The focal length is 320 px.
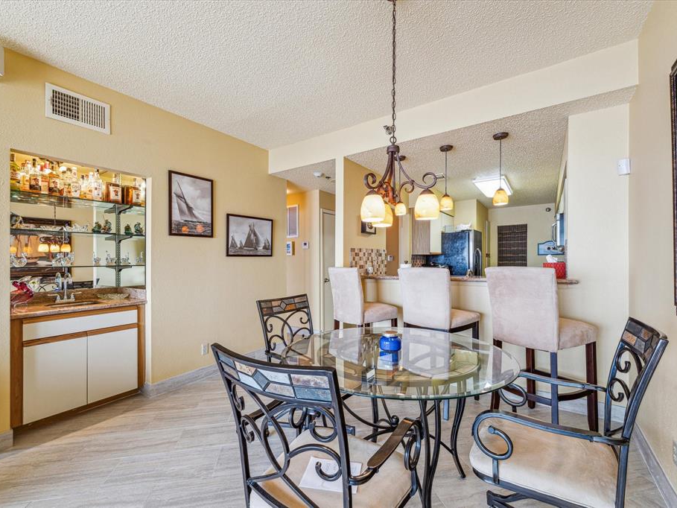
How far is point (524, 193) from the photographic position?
19.9 feet

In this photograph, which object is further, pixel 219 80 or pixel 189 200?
pixel 189 200

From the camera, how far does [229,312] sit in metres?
3.60

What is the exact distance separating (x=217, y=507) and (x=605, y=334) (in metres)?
2.92

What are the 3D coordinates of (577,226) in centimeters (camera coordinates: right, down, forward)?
(192, -22, 264)

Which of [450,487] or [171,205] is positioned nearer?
[450,487]

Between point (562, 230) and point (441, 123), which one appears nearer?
point (441, 123)

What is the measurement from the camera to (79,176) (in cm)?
282

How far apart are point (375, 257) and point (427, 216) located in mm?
2330

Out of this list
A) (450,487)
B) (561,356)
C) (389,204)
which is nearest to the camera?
(450,487)

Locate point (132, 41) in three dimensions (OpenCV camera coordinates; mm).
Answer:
(-1378, -1416, 2054)

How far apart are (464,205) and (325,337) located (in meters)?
5.70

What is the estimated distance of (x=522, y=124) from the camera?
2796mm

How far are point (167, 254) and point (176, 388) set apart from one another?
130cm

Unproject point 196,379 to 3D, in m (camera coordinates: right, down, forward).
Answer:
(-1.47, 1.30, 3.21)

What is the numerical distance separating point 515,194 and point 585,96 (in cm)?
417

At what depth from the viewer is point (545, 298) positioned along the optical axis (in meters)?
2.22

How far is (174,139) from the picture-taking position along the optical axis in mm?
3079

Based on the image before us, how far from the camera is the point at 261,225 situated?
3992 mm

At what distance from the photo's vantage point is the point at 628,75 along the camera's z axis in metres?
2.23

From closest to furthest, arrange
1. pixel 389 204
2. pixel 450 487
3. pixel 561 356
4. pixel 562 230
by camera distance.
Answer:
1. pixel 450 487
2. pixel 389 204
3. pixel 561 356
4. pixel 562 230

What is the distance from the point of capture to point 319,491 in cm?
106

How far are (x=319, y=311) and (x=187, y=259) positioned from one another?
7.76ft
